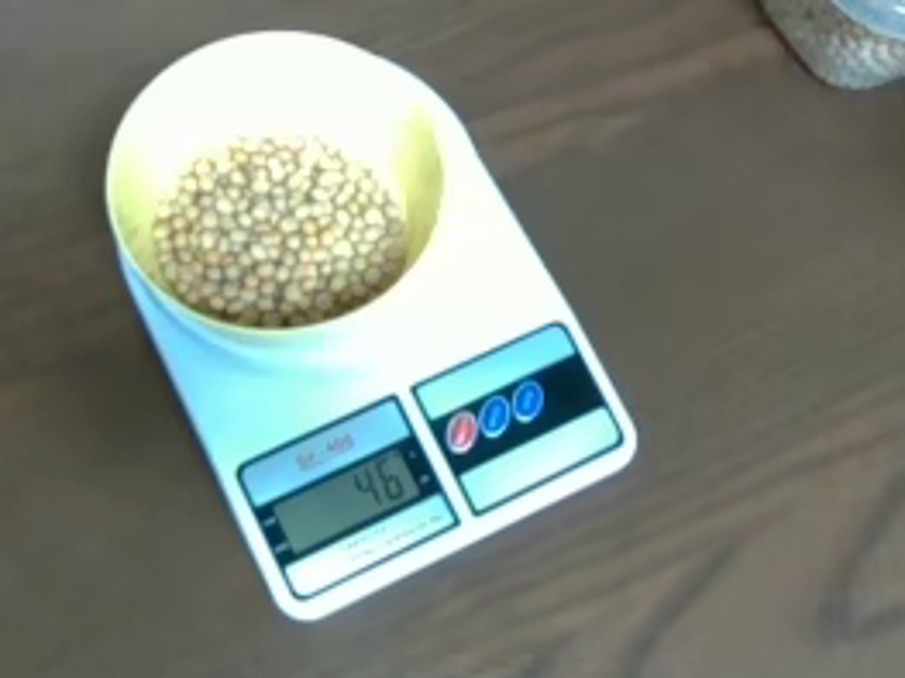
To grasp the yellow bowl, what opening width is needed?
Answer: 12 centimetres
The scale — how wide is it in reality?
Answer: Something like 15 centimetres.
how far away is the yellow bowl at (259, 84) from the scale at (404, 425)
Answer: Best guess: 14 centimetres.
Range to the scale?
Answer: That's 42 centimetres.
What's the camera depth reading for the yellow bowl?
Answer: Maybe 41 centimetres.
